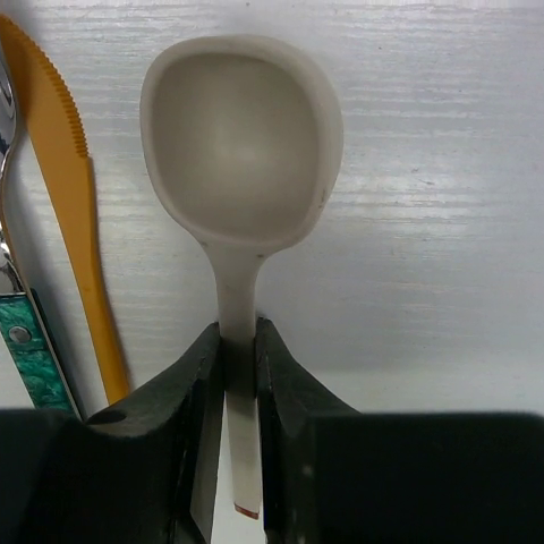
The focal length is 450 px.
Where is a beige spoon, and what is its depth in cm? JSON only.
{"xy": [238, 147], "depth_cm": 11.3}
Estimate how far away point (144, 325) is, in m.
0.148
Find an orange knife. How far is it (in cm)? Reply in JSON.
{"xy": [61, 193], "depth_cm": 12.6}
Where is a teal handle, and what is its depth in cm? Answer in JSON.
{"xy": [33, 354], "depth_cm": 13.8}
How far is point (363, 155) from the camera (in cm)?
12.4
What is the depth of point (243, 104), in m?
0.109
